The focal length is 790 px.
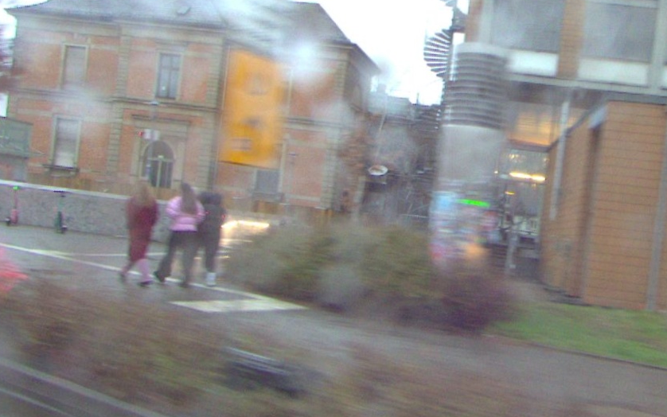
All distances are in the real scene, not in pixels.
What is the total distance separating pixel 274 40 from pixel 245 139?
32.6 inches

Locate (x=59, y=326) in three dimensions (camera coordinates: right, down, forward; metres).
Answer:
(-2.39, 1.02, 7.41)

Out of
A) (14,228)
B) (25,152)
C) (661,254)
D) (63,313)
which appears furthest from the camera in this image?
(25,152)

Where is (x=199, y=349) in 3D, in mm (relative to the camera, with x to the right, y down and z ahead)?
(-1091, 1143, 6776)

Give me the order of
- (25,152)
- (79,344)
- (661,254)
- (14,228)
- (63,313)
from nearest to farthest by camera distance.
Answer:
1. (79,344)
2. (63,313)
3. (661,254)
4. (14,228)
5. (25,152)

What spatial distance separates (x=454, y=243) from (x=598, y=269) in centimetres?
742

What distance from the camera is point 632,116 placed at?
17923 millimetres

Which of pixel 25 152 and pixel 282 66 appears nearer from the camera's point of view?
pixel 282 66

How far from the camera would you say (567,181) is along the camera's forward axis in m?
24.4

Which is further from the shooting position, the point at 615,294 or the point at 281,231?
the point at 615,294

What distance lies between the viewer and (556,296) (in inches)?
835

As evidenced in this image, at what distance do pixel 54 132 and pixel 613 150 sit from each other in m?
38.6

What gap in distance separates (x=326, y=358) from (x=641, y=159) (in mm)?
13441

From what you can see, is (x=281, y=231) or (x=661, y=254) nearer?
(x=281, y=231)

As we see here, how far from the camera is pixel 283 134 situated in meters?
6.83

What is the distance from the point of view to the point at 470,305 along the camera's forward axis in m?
11.2

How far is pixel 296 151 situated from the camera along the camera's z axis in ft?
22.0

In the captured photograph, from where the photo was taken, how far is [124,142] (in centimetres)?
646

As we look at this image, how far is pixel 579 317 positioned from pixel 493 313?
3732 mm

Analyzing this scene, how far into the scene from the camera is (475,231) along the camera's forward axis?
12068 mm

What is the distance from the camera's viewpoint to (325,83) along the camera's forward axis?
6.68m

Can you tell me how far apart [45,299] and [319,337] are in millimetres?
2737

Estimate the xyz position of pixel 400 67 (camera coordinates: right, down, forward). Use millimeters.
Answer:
(577, -1135, 6633)
